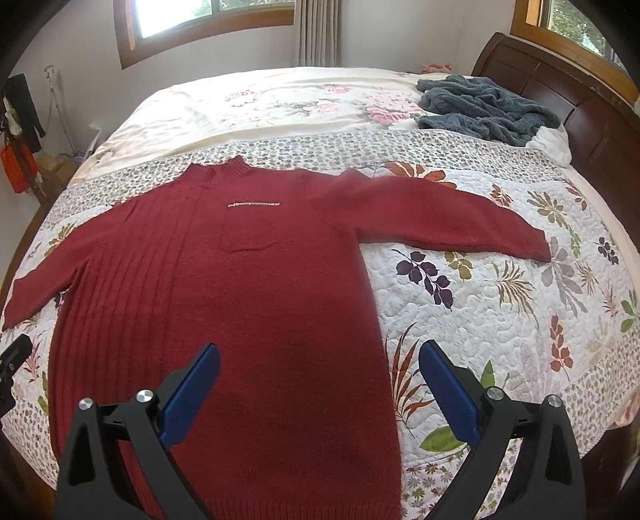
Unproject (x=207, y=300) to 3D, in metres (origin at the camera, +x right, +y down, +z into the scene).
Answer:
(-0.132, 0.033, 0.266)

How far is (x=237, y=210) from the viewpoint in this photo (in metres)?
0.354

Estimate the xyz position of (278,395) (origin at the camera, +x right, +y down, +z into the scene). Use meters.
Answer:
(-0.040, 0.120, 0.215)

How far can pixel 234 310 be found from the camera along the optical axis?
10.32 inches

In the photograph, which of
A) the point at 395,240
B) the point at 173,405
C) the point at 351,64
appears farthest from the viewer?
the point at 351,64

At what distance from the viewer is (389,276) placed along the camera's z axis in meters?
0.292

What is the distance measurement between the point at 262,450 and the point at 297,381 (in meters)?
0.081

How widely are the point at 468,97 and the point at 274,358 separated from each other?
0.984m

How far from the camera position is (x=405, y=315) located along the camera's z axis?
0.262 m

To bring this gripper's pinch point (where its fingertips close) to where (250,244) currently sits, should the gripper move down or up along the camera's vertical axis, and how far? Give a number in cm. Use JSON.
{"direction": "up", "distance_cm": 7.3}

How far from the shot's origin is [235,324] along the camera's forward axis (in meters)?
0.253

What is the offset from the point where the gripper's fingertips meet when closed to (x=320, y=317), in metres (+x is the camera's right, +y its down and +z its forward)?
(0.000, 0.012, 0.132)

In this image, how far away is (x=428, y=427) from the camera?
19.5 cm

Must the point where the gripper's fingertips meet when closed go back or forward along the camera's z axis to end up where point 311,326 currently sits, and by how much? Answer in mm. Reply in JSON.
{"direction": "forward", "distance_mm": 126}

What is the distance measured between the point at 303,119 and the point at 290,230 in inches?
17.77

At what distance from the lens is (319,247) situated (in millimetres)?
313

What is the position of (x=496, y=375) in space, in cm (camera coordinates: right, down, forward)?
(21.2, 12.5, 21.9)

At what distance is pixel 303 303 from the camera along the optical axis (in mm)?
270

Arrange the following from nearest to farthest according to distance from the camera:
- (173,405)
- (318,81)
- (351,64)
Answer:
1. (173,405)
2. (318,81)
3. (351,64)

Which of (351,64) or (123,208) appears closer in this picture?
(123,208)

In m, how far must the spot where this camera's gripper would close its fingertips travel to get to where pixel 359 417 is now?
0.133

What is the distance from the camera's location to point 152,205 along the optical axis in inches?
14.58

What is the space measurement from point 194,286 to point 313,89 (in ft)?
2.834

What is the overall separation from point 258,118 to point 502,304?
29.07 inches

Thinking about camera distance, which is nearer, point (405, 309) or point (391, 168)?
point (405, 309)

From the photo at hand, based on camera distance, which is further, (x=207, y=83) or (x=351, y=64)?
(x=351, y=64)

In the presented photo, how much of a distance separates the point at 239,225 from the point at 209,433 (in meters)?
0.271
